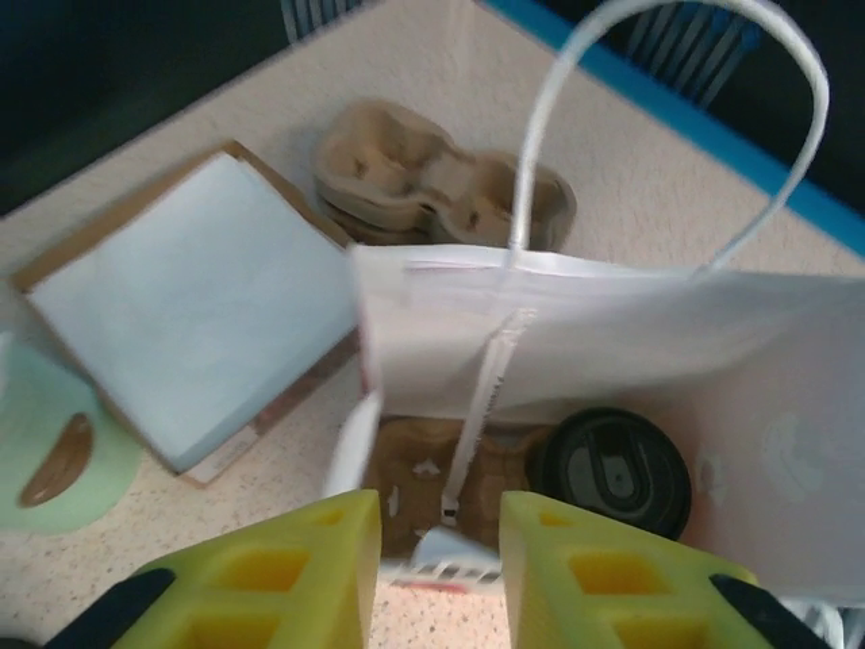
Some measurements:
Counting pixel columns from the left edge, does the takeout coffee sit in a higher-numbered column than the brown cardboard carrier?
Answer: yes
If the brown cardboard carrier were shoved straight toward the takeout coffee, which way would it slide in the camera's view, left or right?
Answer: right
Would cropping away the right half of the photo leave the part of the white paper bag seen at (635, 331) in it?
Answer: no
